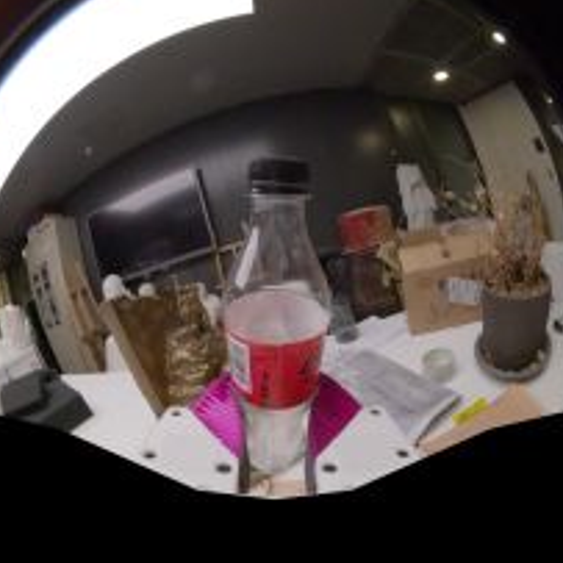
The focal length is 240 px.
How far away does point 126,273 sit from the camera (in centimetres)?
222.9

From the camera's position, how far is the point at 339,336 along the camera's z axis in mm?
789

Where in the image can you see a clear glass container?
(439, 364)

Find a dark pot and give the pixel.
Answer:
(514, 317)

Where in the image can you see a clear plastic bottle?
(275, 317)

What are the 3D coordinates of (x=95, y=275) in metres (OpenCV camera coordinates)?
(-2.263, -0.061, 2.306)

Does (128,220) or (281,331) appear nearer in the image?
(281,331)

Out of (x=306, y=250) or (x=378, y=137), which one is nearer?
(x=306, y=250)

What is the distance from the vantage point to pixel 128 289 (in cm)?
231.3

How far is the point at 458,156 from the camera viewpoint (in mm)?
2394

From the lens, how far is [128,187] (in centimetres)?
215.4

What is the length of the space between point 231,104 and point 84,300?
276.7cm

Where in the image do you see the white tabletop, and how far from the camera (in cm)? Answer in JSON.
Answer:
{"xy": [458, 364], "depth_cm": 45.6}

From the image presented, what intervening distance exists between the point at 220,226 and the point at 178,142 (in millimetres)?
1075

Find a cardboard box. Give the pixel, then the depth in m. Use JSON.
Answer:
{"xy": [442, 270], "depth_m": 0.596}

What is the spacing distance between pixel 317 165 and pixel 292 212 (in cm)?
241.8

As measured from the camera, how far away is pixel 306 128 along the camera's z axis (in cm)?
212.8

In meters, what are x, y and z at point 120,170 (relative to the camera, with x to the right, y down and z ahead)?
(-1.854, -1.282, 2.112)

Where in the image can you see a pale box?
(4, 381)

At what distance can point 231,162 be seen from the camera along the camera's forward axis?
85.30 inches

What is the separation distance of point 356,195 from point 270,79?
1.470 meters

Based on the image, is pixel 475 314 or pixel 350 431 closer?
pixel 350 431

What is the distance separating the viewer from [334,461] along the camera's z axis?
0.063 metres
